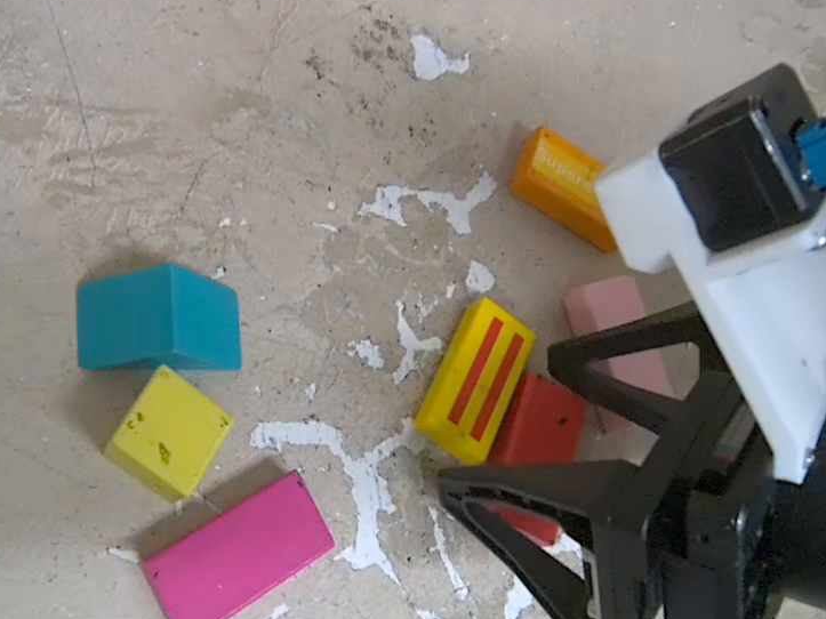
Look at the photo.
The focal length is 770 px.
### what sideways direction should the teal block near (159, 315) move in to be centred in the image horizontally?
right

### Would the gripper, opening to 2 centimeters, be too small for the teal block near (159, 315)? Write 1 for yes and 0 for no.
1

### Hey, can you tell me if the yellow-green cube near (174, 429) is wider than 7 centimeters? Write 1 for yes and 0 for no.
0

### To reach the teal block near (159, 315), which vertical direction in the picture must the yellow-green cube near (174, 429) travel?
up

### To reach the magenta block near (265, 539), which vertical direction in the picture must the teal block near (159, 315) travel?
down

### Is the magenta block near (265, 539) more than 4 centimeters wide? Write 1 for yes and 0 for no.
0

